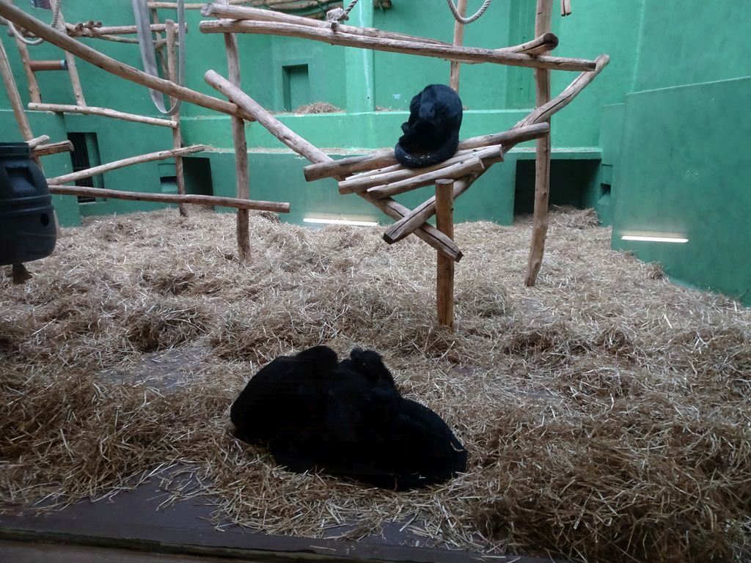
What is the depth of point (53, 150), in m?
4.59
